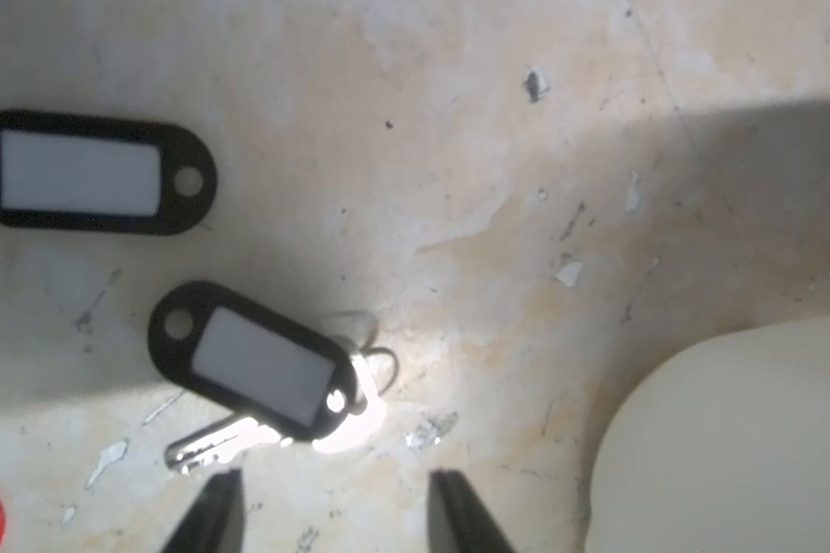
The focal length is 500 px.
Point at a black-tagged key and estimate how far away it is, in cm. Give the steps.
Pixel: (67, 172)
Opposite edges: (84, 229), (90, 116)
Span in the image = √((90 − 84)² + (229 − 116)²) = 113 px
Physical span ≈ 2.2 cm
Distance from the camera = focal length × physical span ÷ span in the image = 500 × 2.2 ÷ 113 = 9.7 cm
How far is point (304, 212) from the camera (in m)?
0.114
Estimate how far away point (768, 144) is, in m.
0.131
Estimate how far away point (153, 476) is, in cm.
12.1
